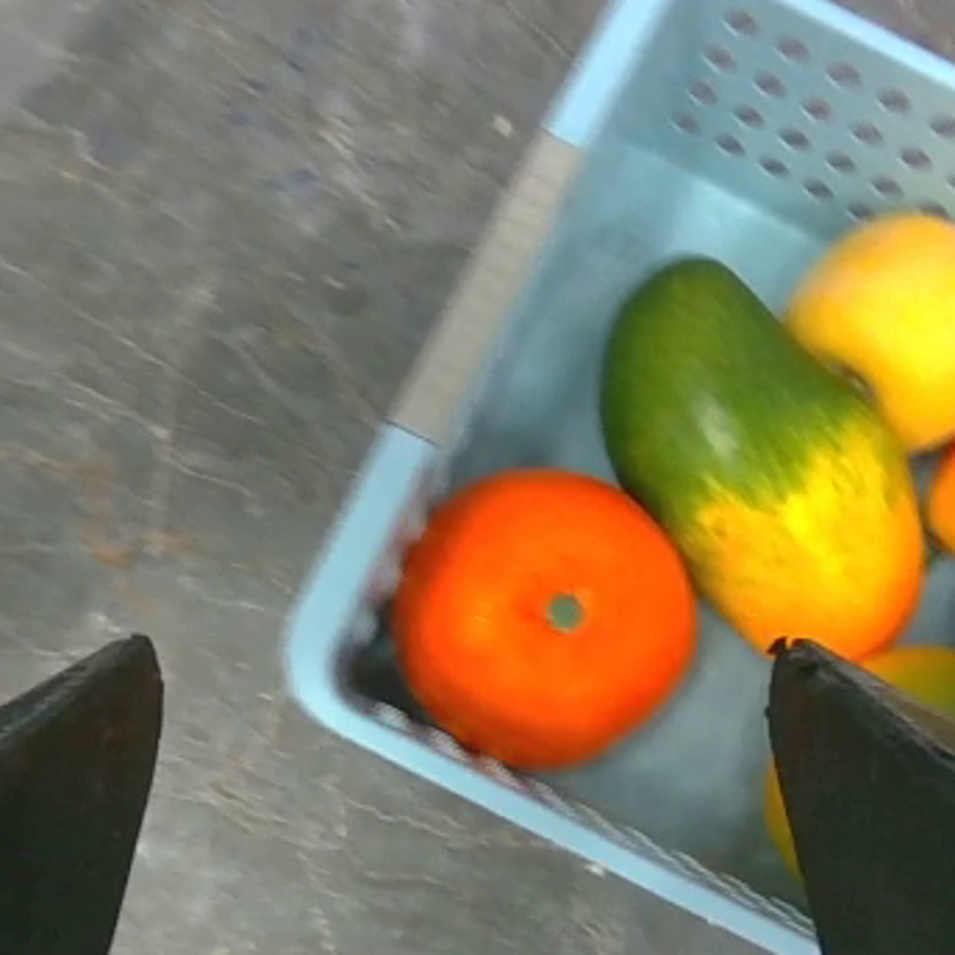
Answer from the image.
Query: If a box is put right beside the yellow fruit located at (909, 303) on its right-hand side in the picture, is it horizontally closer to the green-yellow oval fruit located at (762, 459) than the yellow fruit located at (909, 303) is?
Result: no
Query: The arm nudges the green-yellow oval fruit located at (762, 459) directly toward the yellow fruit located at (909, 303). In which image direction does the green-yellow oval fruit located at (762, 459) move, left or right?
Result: right
